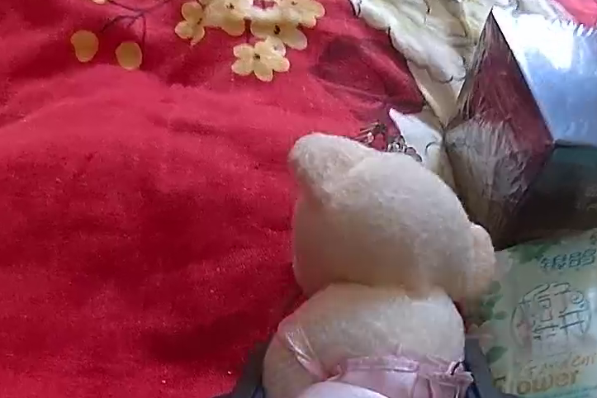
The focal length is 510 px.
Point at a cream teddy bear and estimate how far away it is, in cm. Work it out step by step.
Location: (389, 244)
Edge pixels: (263, 379), (462, 390)
Apparent span = sqrt((462 - 263)^2 + (390 - 379)^2) = 199 px
Real span ≈ 3.9 cm
Distance from the camera = focal length * real span / apparent span = 510 * 3.9 / 199 = 10.0 cm
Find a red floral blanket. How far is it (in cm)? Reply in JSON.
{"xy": [26, 240], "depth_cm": 13.1}
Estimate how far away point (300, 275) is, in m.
0.107
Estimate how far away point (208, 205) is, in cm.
15.8
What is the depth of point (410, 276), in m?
0.104
